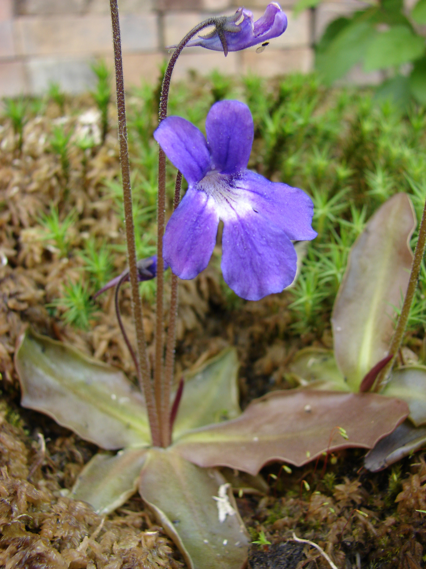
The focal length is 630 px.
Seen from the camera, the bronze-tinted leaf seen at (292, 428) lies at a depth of 0.110m.
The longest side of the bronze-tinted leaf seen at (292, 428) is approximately 0.041m.
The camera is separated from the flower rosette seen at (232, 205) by 0.090m.
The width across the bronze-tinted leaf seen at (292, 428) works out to 0.013m.
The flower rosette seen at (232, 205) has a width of 0.027m.
